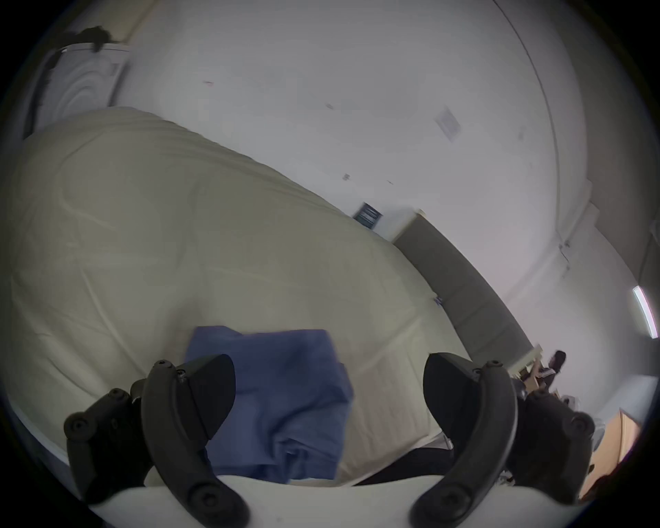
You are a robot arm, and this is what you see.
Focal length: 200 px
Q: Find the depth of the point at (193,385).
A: I'd estimate 5.2cm.
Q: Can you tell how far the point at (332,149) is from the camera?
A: Roughly 99.1cm from the viewpoint.
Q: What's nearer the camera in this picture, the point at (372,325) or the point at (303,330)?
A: Should be the point at (303,330).
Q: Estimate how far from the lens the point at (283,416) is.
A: About 18.8cm from the camera.
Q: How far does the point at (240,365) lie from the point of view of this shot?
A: 19.9cm or so.
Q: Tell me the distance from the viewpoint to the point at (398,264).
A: Around 104.7cm.
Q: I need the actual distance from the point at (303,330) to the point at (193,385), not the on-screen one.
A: roughly 26.6cm
